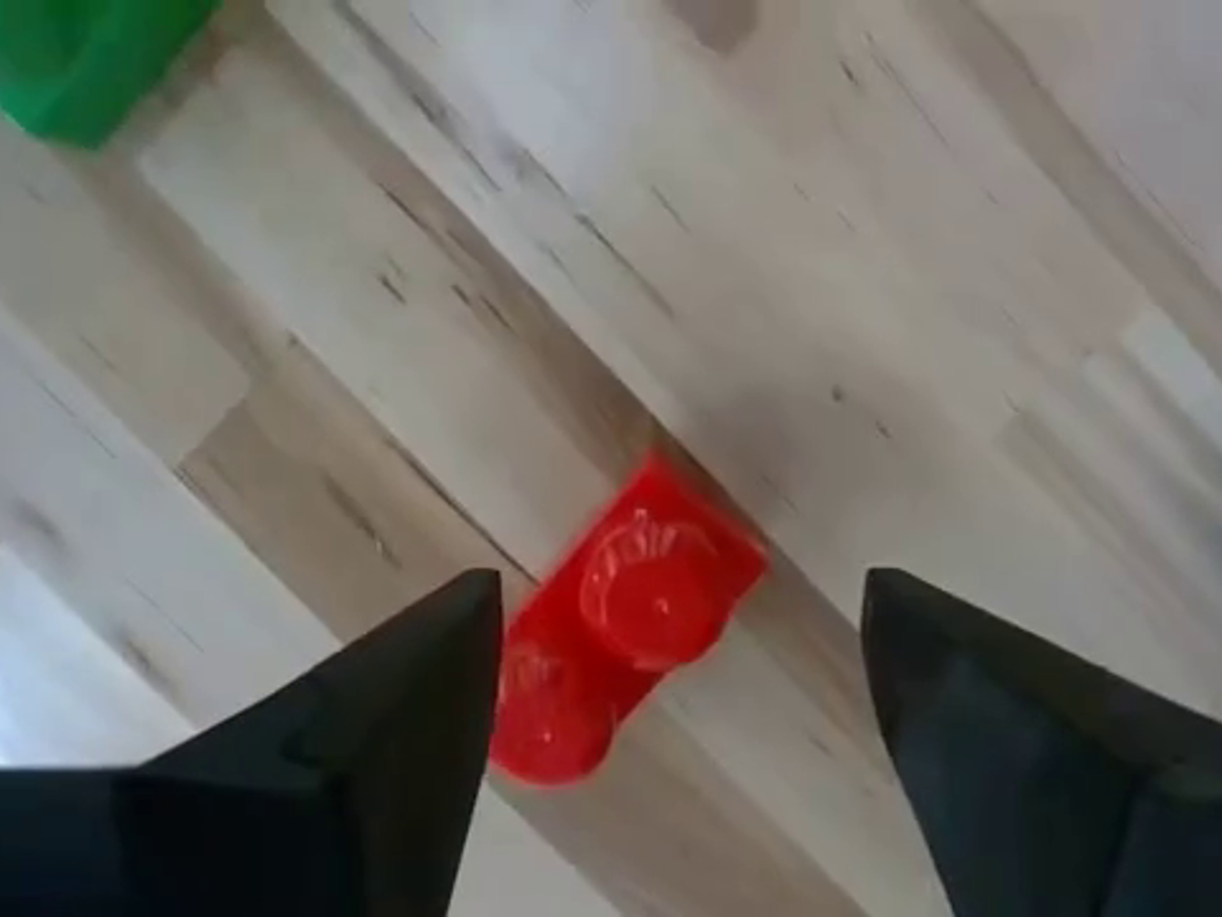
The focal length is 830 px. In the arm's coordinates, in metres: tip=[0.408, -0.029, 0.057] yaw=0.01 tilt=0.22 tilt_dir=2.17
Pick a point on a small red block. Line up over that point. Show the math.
Small red block: at (617, 620)
Spot straight below the gripper: (700, 544)
Offset right in the picture ≈ -0.013 m
Offset up in the picture ≈ -0.012 m
Picture right, in the arm's axes = (cos(yaw), sin(yaw)) = (cos(0.01), sin(0.01)) = (1.000, 0.010)
Picture up, in the arm's axes = (-sin(yaw), cos(yaw)) = (-0.010, 1.000)
Move = offset right * picture right + offset up * picture up = -0.013 * (1.000, 0.010) + (-0.012) * (-0.010, 1.000) = (-0.013, -0.012) m
Goal = tip + move = (0.408, -0.029) + (-0.013, -0.012) = (0.395, -0.041) m
Distance to move = sqrt((-0.013)^2 + (-0.012)^2) = 0.018 m
Lined up to begin with (within 0.02 m)? 0.018 < 0.02, so yes
